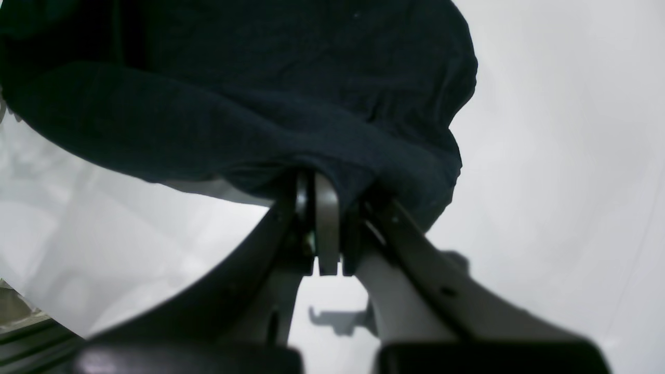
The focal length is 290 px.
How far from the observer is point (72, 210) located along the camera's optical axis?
0.283m

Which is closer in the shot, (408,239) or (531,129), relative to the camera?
(408,239)

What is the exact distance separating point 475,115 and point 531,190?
0.278 feet

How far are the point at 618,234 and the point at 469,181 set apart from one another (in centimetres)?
13.9

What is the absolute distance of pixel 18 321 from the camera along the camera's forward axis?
0.277 metres

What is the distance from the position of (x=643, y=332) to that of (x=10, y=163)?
2.073ft

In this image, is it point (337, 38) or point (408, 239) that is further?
point (337, 38)

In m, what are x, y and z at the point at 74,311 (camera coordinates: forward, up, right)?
(0.278, -0.123, -0.257)

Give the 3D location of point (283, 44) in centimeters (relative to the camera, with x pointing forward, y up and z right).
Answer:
(22.9, 11.5, -4.0)

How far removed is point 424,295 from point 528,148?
26.5 cm

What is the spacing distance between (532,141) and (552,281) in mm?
128

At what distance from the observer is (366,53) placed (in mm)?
223

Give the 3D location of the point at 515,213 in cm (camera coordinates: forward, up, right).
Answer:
(25.8, -2.4, 16.5)

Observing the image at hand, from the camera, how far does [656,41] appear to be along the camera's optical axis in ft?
0.843

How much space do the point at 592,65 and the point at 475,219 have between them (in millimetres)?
180

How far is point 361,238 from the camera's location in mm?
95

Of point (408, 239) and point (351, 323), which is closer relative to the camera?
point (408, 239)

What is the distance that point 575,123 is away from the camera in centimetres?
25.8

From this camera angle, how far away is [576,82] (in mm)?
260

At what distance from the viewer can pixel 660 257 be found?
9.79 inches

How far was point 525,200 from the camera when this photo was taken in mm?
258
